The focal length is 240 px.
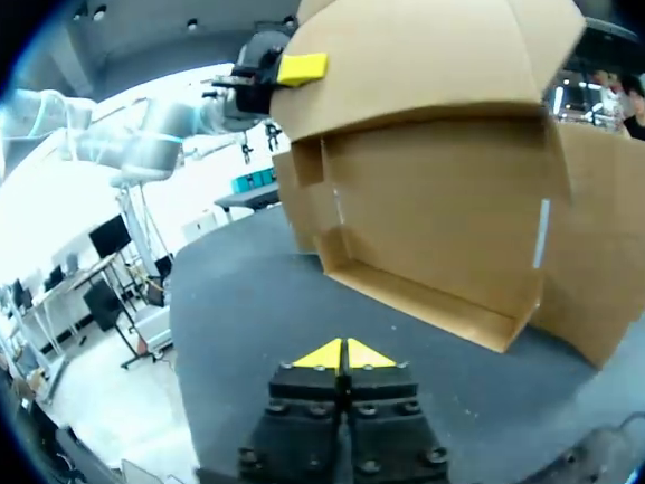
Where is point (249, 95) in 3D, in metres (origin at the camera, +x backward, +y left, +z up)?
(-0.209, 0.081, 0.158)

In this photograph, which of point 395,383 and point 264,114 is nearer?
point 395,383

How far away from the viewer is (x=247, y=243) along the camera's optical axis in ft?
1.462

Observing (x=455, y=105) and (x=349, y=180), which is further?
(x=349, y=180)

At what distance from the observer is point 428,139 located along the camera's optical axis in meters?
0.132

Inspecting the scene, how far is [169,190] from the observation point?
2279mm

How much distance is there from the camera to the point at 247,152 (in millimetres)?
2022

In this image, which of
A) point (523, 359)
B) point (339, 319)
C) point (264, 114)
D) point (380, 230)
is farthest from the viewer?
point (264, 114)

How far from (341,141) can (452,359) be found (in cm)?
19.3

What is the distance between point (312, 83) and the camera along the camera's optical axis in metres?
0.157

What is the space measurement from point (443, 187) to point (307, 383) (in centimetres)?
14.0

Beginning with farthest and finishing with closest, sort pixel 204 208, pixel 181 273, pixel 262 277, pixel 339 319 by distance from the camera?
pixel 204 208
pixel 181 273
pixel 262 277
pixel 339 319

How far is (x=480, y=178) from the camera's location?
0.375 feet

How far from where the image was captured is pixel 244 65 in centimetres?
18.0

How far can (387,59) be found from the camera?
4.01 inches

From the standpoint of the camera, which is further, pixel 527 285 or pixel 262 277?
pixel 262 277

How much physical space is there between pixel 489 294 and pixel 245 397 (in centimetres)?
18.6

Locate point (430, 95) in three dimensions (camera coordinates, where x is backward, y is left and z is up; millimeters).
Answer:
(-90, -52, 74)

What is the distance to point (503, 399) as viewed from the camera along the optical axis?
0.075m

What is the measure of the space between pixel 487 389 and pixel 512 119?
0.494 ft

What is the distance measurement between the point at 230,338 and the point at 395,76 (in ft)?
0.755

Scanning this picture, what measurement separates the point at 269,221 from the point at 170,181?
242.7cm

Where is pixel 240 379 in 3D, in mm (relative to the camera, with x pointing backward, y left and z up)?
(-139, 60, -96)
